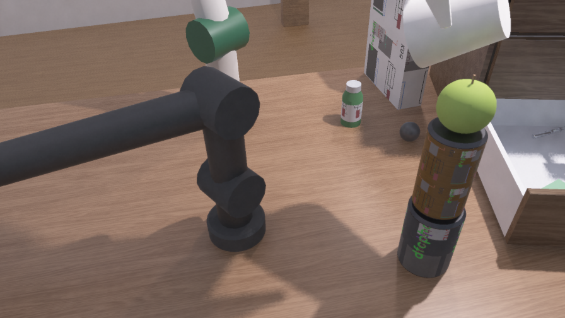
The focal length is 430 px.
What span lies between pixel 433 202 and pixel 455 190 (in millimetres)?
32

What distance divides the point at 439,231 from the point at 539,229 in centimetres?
18.4

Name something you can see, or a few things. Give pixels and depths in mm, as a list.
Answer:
- ball [410, 131]: 827 mm
- bottle [352, 105]: 862 mm
- can [447, 170]: 490 mm

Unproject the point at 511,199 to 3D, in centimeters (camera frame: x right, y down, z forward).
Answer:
(33.8, 6.0, 62.8)

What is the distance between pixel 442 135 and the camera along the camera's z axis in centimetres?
47.8

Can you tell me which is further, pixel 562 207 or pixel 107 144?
pixel 562 207

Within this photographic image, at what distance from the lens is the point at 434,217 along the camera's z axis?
1.766 feet

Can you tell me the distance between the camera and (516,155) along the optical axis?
0.793 m

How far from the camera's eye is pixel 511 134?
0.843m

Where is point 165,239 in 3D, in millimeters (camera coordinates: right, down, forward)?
(-185, 127, 674)

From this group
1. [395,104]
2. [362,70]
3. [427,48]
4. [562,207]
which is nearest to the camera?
[427,48]

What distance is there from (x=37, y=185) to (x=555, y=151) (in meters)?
0.965

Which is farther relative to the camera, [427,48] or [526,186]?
[526,186]

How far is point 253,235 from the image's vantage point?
0.638m

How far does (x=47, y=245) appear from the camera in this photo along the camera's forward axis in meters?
0.671

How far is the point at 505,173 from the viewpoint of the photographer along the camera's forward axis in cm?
65.2

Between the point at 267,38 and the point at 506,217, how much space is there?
2.364 meters

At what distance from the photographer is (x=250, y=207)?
61.5cm
